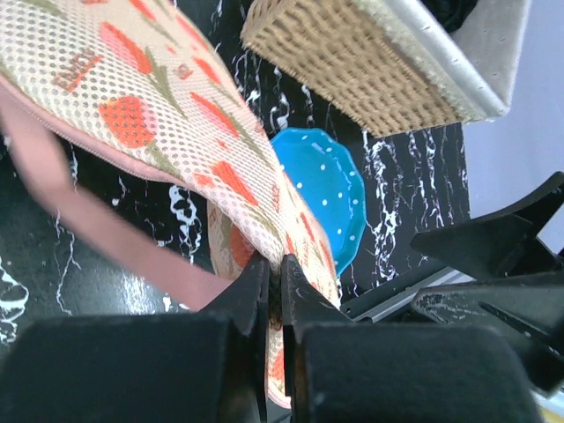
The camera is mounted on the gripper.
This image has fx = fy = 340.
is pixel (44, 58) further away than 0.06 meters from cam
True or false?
true
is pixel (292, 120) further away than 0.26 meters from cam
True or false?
true
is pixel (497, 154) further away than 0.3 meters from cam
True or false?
true
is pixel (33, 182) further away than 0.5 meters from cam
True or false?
false
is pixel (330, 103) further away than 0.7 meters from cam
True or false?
false
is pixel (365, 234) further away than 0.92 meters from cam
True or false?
false
